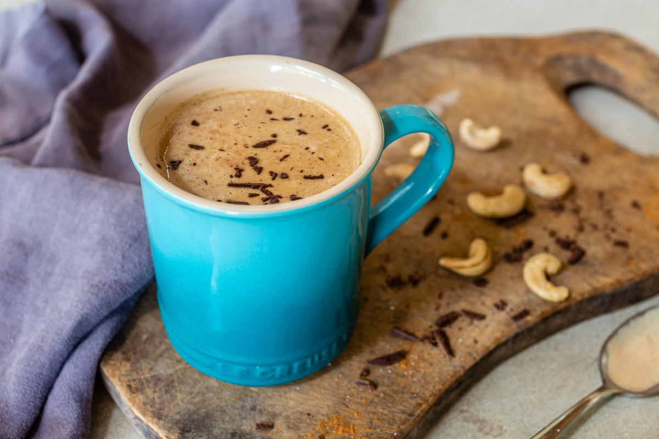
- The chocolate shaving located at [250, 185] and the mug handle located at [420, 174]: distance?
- 79 mm.
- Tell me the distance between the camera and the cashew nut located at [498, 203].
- 419 mm.
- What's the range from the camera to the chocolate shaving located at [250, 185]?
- 319 mm.
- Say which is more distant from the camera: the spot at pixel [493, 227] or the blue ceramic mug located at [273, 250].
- The spot at pixel [493, 227].
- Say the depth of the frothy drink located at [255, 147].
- 334 mm.
